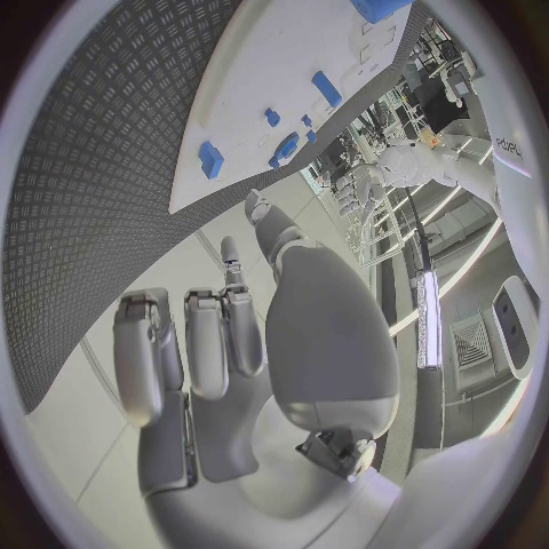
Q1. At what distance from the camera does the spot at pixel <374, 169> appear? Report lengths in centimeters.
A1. 33.6 cm, roughly.

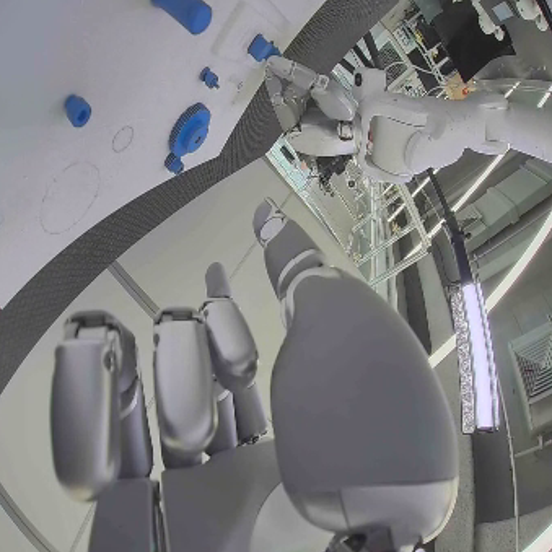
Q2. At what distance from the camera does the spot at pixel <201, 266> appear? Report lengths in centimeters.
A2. 121.1 cm, roughly.

